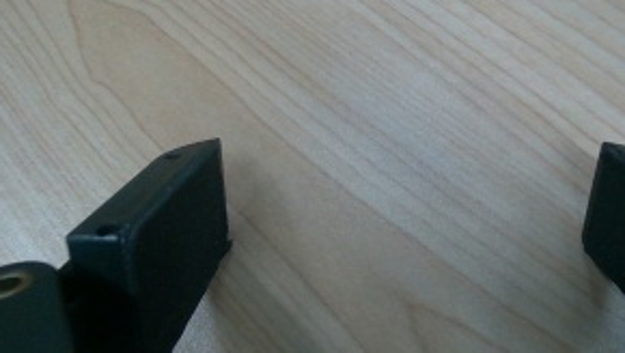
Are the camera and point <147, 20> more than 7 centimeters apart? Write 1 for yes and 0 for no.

1

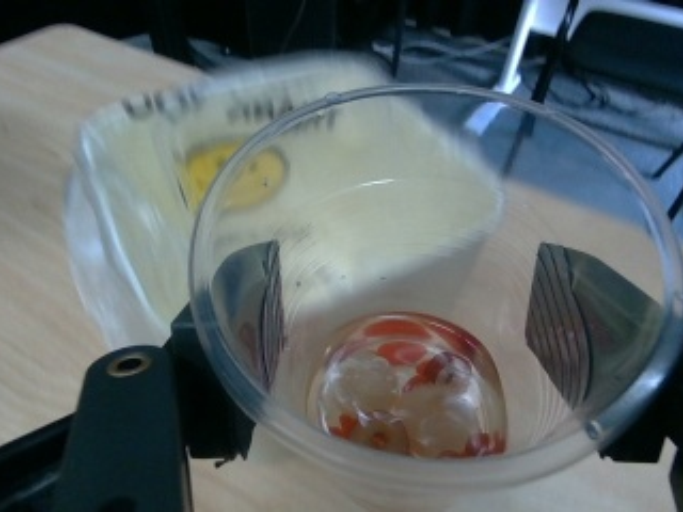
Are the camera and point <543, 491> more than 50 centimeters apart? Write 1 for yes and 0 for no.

0

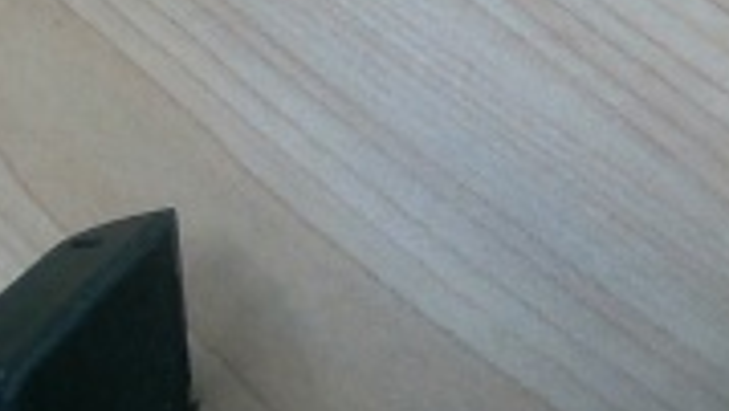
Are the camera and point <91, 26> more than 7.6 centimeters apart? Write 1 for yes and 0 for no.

1

